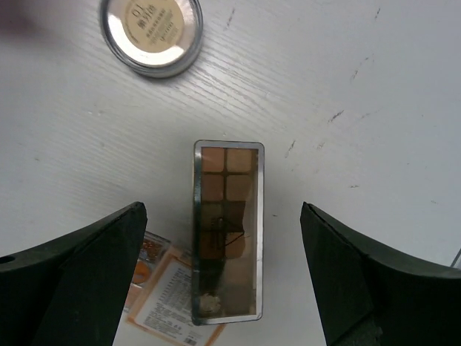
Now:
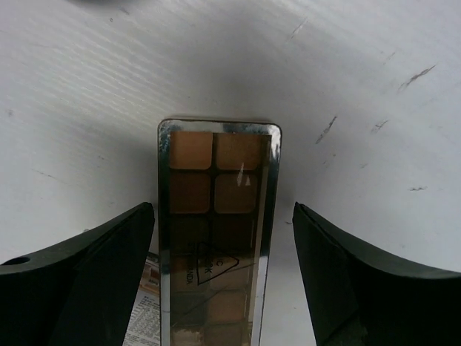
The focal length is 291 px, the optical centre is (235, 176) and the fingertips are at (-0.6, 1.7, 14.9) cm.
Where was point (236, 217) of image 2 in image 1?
[240, 203]
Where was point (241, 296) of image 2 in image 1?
[246, 265]
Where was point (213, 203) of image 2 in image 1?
[225, 194]
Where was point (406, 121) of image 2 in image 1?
[336, 142]
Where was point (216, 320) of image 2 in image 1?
[230, 284]
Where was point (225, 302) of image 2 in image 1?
[236, 269]
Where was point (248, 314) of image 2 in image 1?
[252, 280]
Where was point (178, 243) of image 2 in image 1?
[205, 220]
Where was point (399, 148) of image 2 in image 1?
[336, 158]
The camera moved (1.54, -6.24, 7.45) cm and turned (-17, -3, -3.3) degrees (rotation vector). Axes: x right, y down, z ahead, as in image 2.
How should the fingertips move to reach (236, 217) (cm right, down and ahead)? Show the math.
In image 1: (240, 203)
Lens distortion: small
Corrected for the turn = (240, 203) rotated by (17, 3, 3.3) degrees = (257, 116)
Shift in y = 116 − 217 = -101 px
Pixels from centre = 116 − 176 = -60 px
Depth = (focal length × move down − pixels from centre × move ahead) / shift = (291 × (-6.24) − (-60) × 7.45) / (-101) = (-1815.84 − (-447)) / (-101) = -1368.84 / (-101) = 13.6 cm
Right of the camera = (x − centre x) × depth / focal length = (236 − 235) × 13.6 / 291 = 0.0 cm
Down from the camera = (y − centre y) × depth / focal length = (217 − 176) × 13.6 / 291 = 1.9 cm
From the fingertips = (right, down, depth) − fingertips = (0.0, 1.9, 13.6) − (-0.6, 1.7, 14.9) = (0.6, 0.2, -1.3) cm
Is that point where the fingertips would close? yes
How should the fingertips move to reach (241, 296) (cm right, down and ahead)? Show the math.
In image 1: (246, 265)
Lens distortion: small
Corrected for the turn = (246, 265) rotated by (17, 3, 3.3) degrees = (258, 177)
Shift in y = 177 − 296 = -119 px
Pixels from centre = 177 − 176 = 1 px
Depth = (focal length × move down − pixels from centre × move ahead) / shift = (291 × (-6.24) − 1 × 7.45) / (-119) = (-1815.84 − 7.45) / (-119) = -1823.29 / (-119) = 15.3 cm
Right of the camera = (x − centre x) × depth / focal length = (241 − 235) × 15.3 / 291 = 0.3 cm
Down from the camera = (y − centre y) × depth / focal length = (296 − 176) × 15.3 / 291 = 6.3 cm
From the fingertips = (right, down, depth) − fingertips = (0.3, 6.3, 15.3) − (-0.6, 1.7, 14.9) = (0.9, 4.6, 0.4) cm
Is that point where the fingertips would close? no
